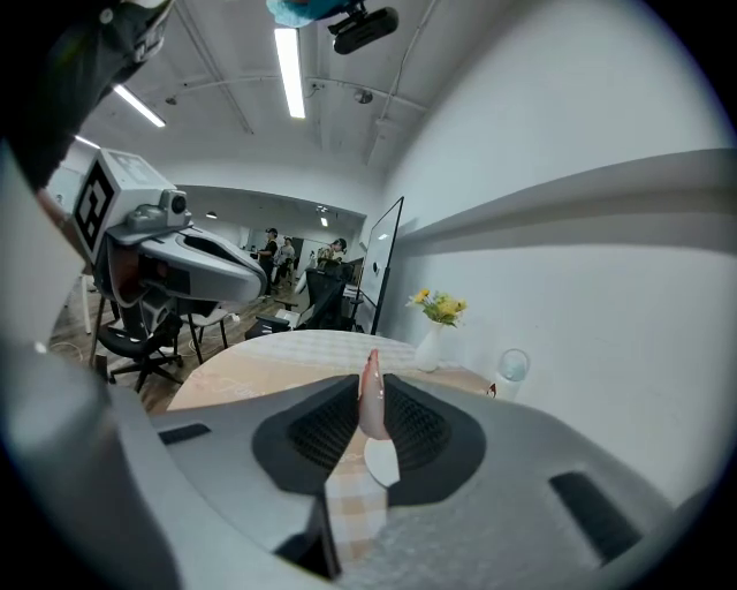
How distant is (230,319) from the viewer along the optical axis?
86.96 inches

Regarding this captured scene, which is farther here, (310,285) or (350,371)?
(310,285)

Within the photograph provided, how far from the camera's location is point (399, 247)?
2040mm

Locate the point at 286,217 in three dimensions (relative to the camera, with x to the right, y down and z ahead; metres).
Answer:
(-2.472, -2.256, 4.652)

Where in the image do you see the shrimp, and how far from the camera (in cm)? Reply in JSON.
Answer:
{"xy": [371, 399], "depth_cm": 10.0}

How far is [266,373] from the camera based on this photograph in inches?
16.83

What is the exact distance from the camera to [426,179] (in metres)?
1.216

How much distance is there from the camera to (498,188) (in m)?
0.543

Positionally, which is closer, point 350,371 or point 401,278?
point 350,371

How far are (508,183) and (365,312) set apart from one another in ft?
8.389

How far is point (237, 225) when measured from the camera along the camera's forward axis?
4.412m

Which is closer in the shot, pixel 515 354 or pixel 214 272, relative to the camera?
pixel 214 272

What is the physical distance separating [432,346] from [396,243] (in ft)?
4.868

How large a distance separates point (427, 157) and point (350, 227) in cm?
386.7

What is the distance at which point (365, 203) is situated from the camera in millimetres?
2903

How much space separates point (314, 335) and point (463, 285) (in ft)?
2.707

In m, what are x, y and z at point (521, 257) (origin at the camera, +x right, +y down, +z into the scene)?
(0.618, -0.144, 0.568)

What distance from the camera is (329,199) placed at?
2.797m
